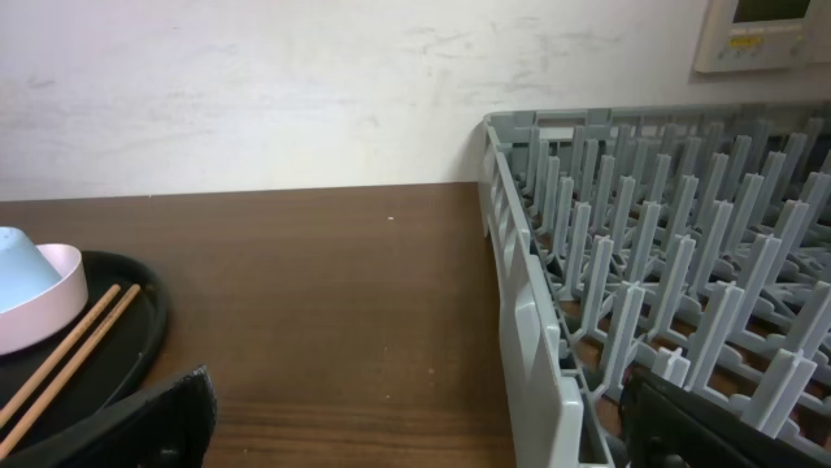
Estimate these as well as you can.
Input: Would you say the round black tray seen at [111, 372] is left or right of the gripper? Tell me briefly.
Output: From what I can see, left.
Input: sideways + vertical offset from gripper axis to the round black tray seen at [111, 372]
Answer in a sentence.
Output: It's 9.4 inches left and 6.5 inches down in the gripper's frame.
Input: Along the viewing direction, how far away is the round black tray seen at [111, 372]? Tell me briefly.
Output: 12.9 inches or so.
